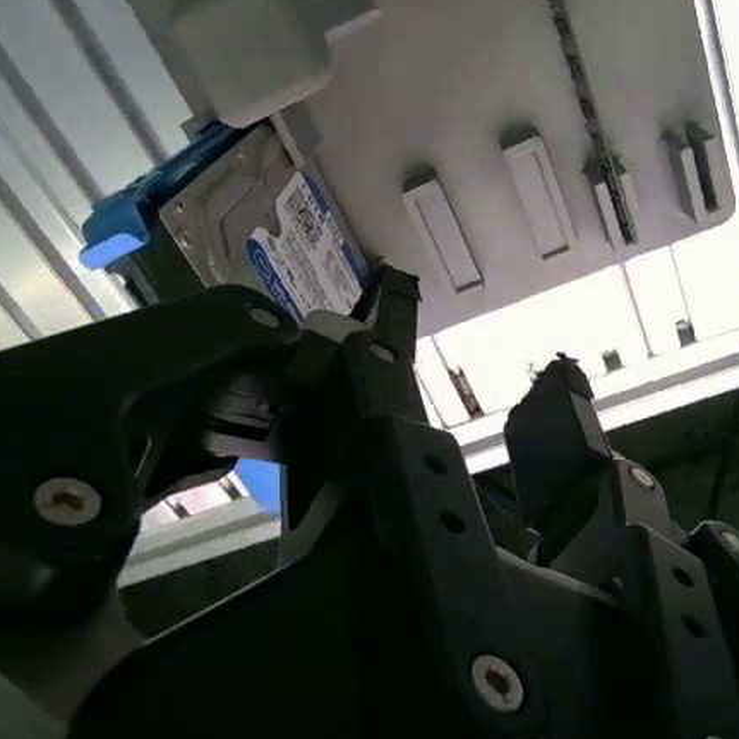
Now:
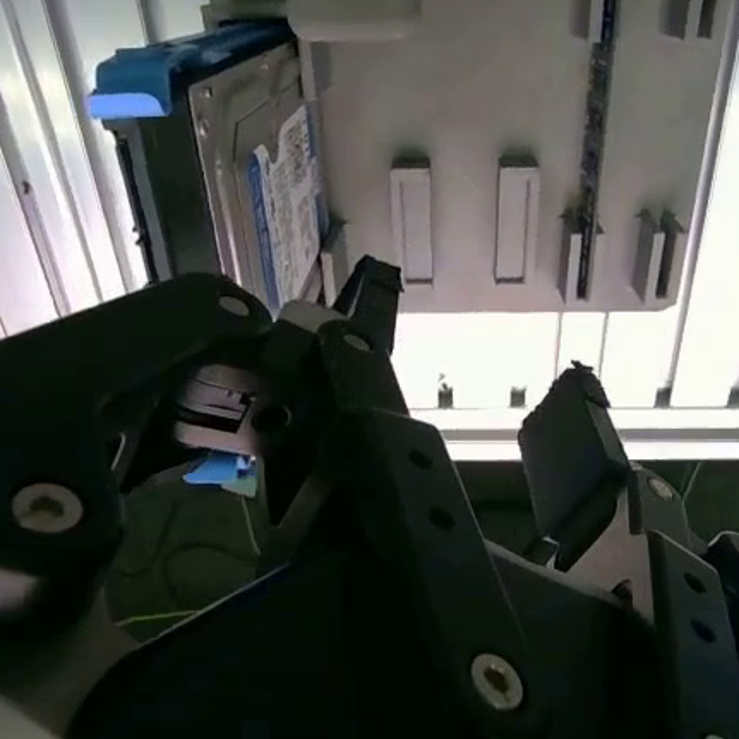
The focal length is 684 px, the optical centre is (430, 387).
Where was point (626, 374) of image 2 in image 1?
[716, 298]
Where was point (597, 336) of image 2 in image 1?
[670, 273]
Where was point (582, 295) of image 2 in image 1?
[629, 240]
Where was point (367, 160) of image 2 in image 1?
[380, 194]
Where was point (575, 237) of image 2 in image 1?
[599, 187]
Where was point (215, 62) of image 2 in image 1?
[179, 178]
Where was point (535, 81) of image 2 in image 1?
[505, 55]
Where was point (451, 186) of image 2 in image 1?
[465, 186]
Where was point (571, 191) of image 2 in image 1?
[584, 144]
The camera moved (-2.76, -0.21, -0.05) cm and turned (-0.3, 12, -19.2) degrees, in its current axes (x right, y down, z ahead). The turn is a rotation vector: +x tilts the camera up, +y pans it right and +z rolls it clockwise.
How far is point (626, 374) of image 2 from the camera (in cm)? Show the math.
In image 1: (716, 298)
Lens distortion: small
Corrected for the turn = (716, 298) rotated by (0.3, -12, 19.2) degrees = (574, 370)
Parallax in x = 574 − 626 = -52 px
Pixels from centre = 574 − 430 = 144 px
Depth = (focal length × move right − pixels from centre × move ahead) ÷ parallax = (684 × (-2.76) − 144 × (-0.05)) ÷ (-52) = (-1887.84 − (-7.2)) ÷ (-52) = -1880.64 ÷ (-52) = 36.2 cm
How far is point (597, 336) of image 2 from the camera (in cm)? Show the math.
In image 1: (670, 273)
Lens distortion: small
Corrected for the turn = (670, 273) rotated by (0.3, -12, 19.2) degrees = (544, 333)
Parallax in x = 544 − 597 = -53 px
Pixels from centre = 544 − 430 = 114 px
Depth = (focal length × move right − pixels from centre × move ahead) ÷ parallax = (684 × (-2.76) − 114 × (-0.05)) ÷ (-53) = (-1887.84 − (-5.7)) ÷ (-53) = -1882.14 ÷ (-53) = 35.5 cm
